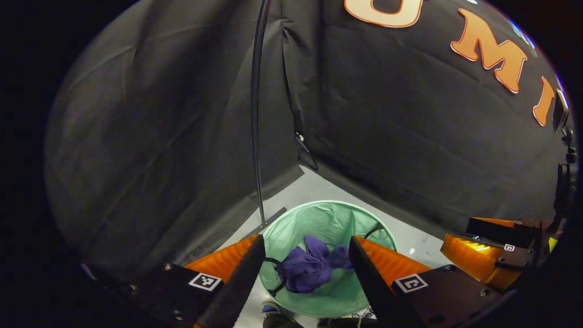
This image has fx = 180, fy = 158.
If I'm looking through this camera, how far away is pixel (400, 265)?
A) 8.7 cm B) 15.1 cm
A) 8.7 cm

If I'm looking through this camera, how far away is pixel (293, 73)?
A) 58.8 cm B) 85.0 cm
A) 58.8 cm

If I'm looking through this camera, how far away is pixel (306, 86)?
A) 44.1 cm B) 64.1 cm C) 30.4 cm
B) 64.1 cm

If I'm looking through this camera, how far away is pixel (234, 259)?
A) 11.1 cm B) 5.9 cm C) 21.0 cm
A) 11.1 cm

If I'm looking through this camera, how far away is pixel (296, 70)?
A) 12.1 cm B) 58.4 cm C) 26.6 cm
B) 58.4 cm

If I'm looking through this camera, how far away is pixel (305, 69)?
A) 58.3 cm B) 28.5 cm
A) 58.3 cm

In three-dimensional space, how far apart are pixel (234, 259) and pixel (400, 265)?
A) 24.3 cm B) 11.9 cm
B) 11.9 cm

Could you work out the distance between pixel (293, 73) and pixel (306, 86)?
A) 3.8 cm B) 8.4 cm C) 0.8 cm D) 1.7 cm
B) 8.4 cm

